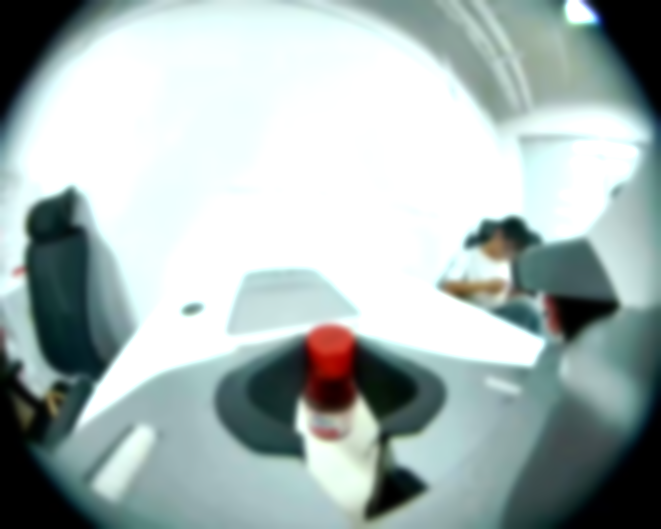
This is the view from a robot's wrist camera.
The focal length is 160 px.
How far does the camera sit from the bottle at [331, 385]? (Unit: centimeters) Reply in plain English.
The camera is 8.6 centimetres from the bottle at [331, 385].
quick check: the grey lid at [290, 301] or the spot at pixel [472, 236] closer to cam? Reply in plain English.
Should be the grey lid at [290, 301].
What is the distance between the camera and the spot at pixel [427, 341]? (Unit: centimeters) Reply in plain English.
Maybe 27.7 centimetres.
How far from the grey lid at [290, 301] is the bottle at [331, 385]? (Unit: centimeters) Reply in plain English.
About 18.7 centimetres.
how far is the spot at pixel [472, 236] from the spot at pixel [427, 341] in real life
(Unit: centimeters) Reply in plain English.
roughly 120.9 centimetres
